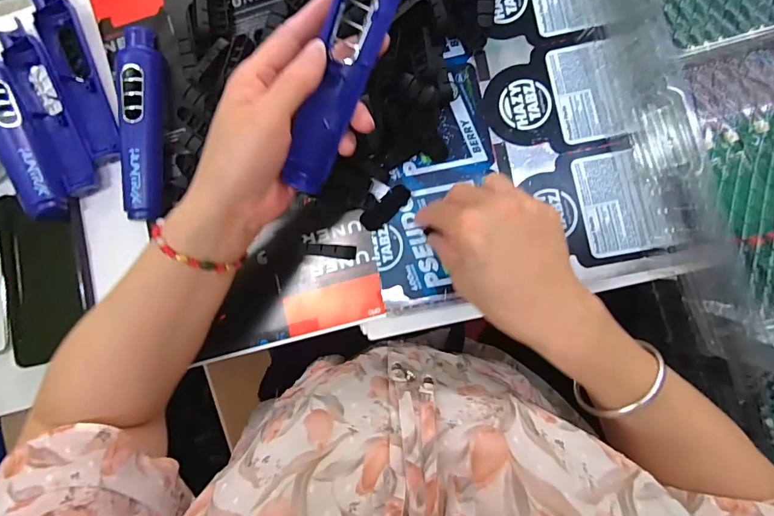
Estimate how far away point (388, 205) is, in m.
0.36
